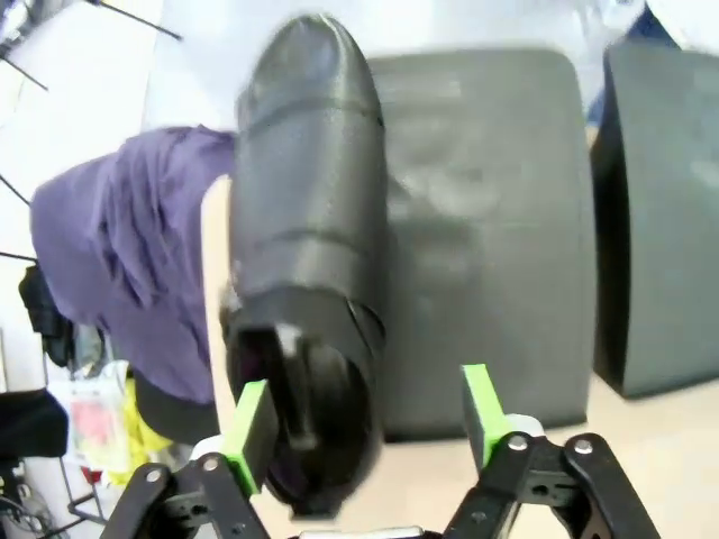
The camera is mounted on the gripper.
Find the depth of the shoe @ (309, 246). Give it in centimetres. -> 17.0 centimetres.
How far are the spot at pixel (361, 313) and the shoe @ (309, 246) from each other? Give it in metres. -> 0.035 metres.
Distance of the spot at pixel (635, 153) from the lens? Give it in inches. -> 8.1 inches.
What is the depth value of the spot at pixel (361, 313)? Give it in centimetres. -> 16.7 centimetres.
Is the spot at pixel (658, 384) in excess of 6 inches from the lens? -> Yes.
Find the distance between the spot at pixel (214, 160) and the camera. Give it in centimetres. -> 51.5 centimetres.
